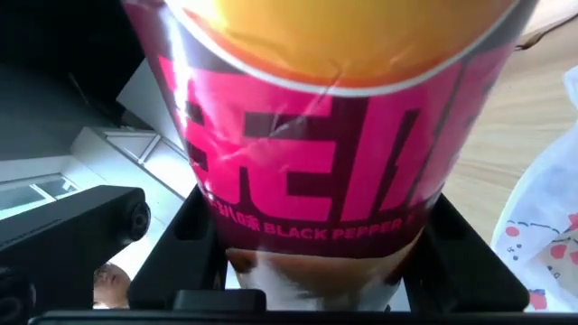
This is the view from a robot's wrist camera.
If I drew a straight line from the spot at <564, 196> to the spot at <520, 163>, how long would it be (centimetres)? approx 15.6 cm
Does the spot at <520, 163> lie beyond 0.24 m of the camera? yep
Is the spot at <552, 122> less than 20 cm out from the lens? nope
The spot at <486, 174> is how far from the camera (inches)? I'd say 19.4 in.
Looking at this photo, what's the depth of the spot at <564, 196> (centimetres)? Maybe 30.0 cm.
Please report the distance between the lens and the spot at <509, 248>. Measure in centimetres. The camera is 27.2 cm from the spot at <509, 248>.
